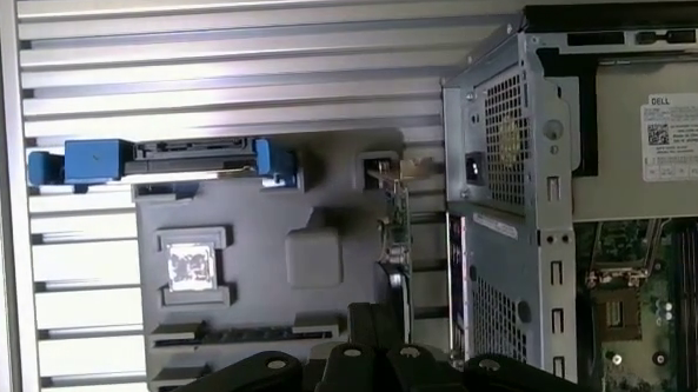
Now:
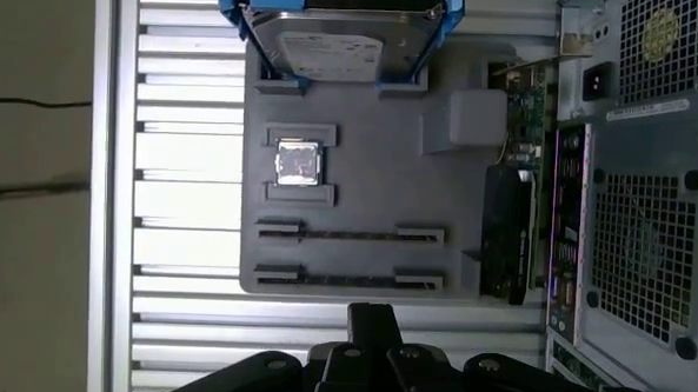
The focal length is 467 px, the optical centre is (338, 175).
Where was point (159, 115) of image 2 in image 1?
[54, 226]
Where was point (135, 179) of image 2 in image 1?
[36, 292]
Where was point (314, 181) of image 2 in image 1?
[209, 284]
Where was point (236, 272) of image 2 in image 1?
[143, 375]
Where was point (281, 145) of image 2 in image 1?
[173, 252]
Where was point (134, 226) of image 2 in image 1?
[39, 339]
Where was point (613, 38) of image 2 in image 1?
[482, 129]
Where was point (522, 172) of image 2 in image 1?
[395, 276]
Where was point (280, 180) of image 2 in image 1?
[175, 286]
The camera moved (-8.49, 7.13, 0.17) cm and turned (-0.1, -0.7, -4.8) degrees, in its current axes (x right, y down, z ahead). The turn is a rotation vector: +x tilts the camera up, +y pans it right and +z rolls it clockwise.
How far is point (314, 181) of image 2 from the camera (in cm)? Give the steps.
Match in image 1: (209, 284)
Lens distortion: small
Corrected for the turn = (209, 284) rotated by (0.1, 0.7, 4.8) degrees = (207, 272)
Disparity in x = 207 − 314 = -107 px
Pixels from centre = 207 − 338 = -131 px
Depth = (focal length × move right − pixels from centre × move ahead) ÷ disparity = (467 × (-8.49) − (-131) × 0.17) ÷ (-107) = (-3964.83 − (-22.27)) ÷ (-107) = -3942.56 ÷ (-107) = 36.8 cm
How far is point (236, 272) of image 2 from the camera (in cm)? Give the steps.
Match in image 1: (143, 375)
Lens distortion: small
Corrected for the turn = (143, 375) rotated by (0.1, 0.7, 4.8) degrees = (134, 356)
Disparity in x = 134 − 236 = -102 px
Pixels from centre = 134 − 338 = -204 px
Depth = (focal length × move right − pixels from centre × move ahead) ÷ disparity = (467 × (-8.49) − (-204) × 0.17) ÷ (-102) = (-3964.83 − (-34.68)) ÷ (-102) = -3930.15 ÷ (-102) = 38.5 cm
